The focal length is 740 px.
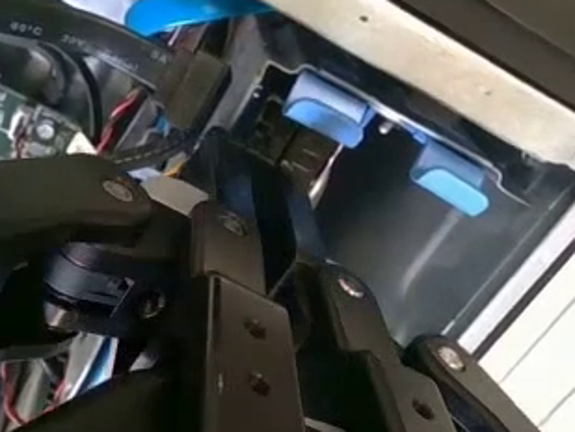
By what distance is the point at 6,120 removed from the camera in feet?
0.937

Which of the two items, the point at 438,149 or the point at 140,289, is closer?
the point at 140,289

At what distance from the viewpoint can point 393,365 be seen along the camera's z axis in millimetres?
105

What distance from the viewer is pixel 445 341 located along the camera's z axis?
12.7 cm

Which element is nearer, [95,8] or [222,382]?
[222,382]

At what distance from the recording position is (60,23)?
0.398 ft

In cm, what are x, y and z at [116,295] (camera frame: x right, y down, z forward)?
(-2.6, 1.2, 11.2)

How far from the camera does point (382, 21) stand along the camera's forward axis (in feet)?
0.427

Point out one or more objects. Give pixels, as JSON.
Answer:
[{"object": "blue flat cable", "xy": [187, 2]}]

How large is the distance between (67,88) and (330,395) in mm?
217

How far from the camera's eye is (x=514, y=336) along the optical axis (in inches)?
15.06

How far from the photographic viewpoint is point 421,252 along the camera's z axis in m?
0.206

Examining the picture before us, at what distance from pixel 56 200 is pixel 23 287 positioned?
14 mm

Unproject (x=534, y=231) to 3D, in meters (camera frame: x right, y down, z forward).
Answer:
(0.052, 0.003, 0.162)

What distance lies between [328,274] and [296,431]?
4.9 cm

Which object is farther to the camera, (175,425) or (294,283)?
(294,283)

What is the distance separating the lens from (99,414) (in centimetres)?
7.8
